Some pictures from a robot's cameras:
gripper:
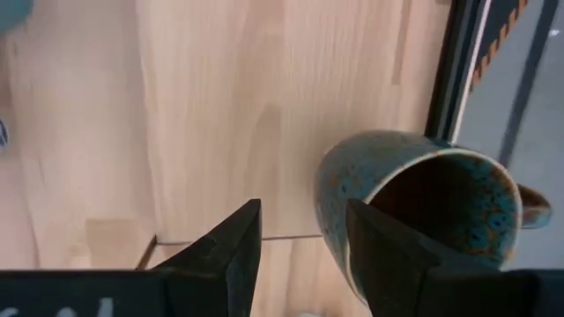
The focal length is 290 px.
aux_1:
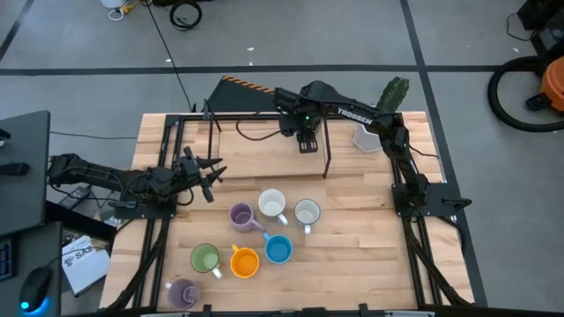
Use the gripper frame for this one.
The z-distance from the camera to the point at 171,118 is 22 cm.
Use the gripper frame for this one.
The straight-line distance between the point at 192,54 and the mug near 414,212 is 20 cm.
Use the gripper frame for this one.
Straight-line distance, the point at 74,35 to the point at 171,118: 11 cm.
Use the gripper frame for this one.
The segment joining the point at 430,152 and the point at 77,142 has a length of 28 cm.
